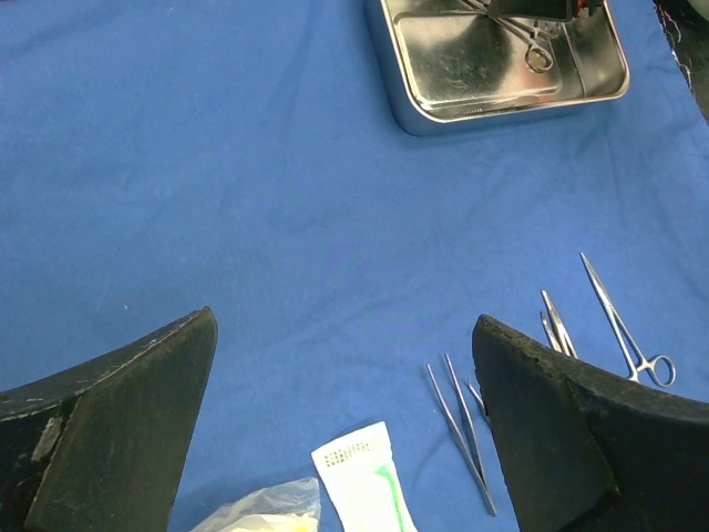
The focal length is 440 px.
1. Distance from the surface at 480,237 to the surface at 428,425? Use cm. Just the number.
16.6
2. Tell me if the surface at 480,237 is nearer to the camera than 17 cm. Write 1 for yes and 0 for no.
0
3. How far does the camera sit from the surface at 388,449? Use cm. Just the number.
33.3
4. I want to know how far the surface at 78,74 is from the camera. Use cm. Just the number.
31.0
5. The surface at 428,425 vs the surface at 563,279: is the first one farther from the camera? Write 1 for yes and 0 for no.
0
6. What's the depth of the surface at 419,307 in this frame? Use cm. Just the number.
36.0
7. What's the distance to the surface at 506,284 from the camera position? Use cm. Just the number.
38.8
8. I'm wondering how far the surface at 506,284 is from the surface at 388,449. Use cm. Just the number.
17.6
